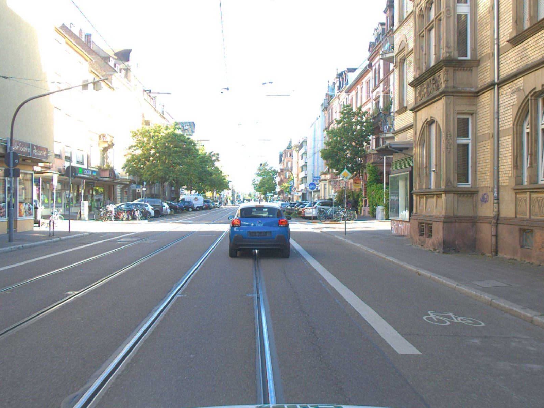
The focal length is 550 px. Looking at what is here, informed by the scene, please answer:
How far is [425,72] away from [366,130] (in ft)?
117

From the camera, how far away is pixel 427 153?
60.3 ft

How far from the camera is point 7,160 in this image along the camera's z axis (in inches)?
943

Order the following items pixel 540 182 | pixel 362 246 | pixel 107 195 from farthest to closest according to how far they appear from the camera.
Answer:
pixel 107 195 → pixel 362 246 → pixel 540 182

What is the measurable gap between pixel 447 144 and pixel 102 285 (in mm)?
10812

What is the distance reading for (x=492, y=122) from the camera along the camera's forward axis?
50.9ft

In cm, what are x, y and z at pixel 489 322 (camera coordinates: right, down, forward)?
(291, 151, 737)

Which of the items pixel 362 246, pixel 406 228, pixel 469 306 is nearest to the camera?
pixel 469 306

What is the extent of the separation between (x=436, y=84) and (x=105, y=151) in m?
52.9

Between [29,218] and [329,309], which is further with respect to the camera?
[29,218]

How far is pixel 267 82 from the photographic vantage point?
840 inches

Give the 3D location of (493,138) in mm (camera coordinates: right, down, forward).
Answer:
(6241, -1748, 15513)

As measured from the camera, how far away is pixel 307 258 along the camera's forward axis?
14959 millimetres

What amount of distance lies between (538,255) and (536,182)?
176cm

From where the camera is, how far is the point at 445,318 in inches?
294

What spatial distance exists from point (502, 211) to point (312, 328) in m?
10.4

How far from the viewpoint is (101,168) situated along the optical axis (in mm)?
61217

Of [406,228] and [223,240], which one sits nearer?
[223,240]

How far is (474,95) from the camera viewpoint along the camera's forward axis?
52.6 feet

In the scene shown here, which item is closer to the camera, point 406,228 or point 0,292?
point 0,292

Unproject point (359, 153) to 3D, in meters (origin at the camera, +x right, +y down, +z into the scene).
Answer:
(8.30, -4.55, 52.17)

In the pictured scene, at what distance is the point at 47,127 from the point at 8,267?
1587 cm

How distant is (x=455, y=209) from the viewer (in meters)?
16.4
